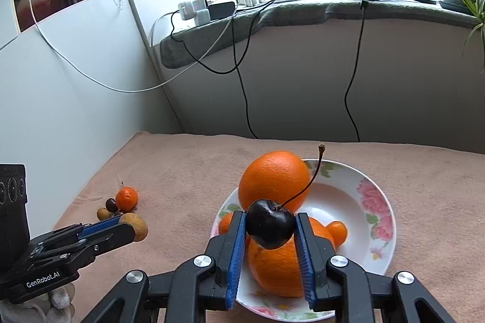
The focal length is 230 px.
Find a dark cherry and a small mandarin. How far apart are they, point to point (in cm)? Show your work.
Dark cherry: pixel (268, 229), depth ≈ 10.7 cm
Small mandarin: pixel (337, 232), depth ≈ 18.8 cm
Gap across the image ≈ 6.9 cm
Depth gap = 18.8 - 10.7 = 8.1 cm
Distance = √(gap across the image² + depth gap²) = √(6.9² + 8.1²) = 10.6 cm
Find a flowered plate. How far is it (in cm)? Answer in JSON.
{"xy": [375, 209], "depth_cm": 19.8}
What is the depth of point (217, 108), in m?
0.541
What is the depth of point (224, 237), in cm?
9.6
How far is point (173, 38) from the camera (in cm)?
44.6
